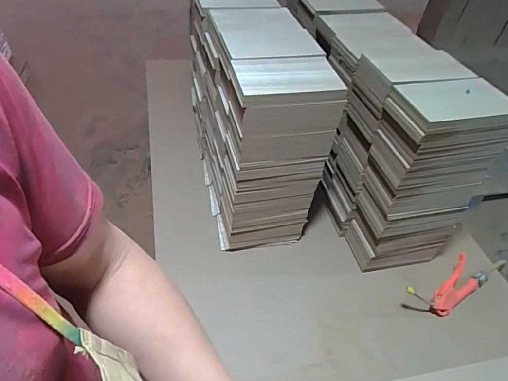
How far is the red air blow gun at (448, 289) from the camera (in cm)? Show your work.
Endpoints: (438, 316), (494, 267)
Real size ≈ 15.0 cm
Apparent size = √((494 − 438)² + (316 − 267)²) = 74 px
Focal length ≈ 370 px
Depth = focal length × real size ÷ apparent size = 370 × 15.0 ÷ 74 = 75.0 cm
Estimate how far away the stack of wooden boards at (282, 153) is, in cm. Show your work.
Endpoints: (284, 57), (286, 240)
Real size ≈ 35.0 cm
Apparent size = √((286 − 284)² + (240 − 57)²) = 183 px
Depth = focal length × real size ÷ apparent size = 370 × 35.0 ÷ 183 = 70.8 cm
